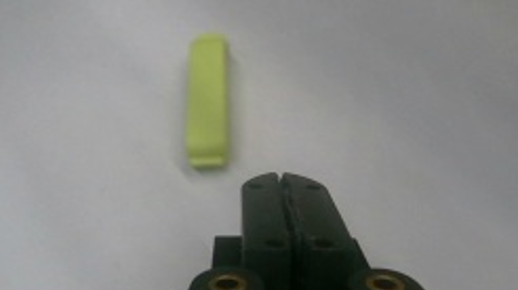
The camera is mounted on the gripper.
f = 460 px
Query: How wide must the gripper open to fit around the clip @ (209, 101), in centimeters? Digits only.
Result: 1.5
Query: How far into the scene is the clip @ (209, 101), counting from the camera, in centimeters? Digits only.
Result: 15.9
